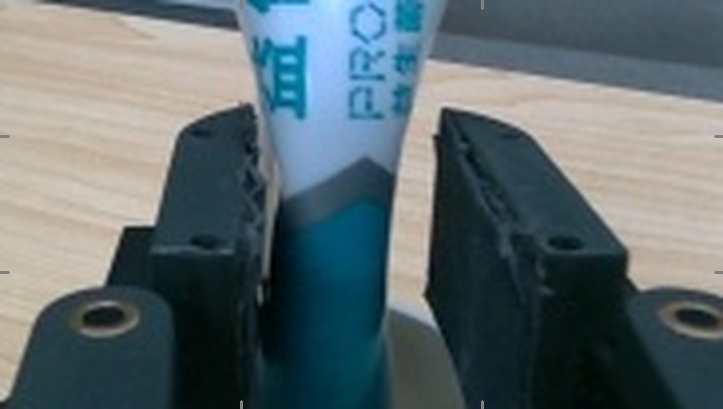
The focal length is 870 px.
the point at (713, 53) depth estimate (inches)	63
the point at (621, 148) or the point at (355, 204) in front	point at (355, 204)
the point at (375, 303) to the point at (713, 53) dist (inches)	65
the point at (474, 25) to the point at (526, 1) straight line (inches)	6
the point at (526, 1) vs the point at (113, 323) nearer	point at (113, 323)
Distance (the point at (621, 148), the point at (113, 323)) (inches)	11
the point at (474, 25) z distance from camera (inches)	66
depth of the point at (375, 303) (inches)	4
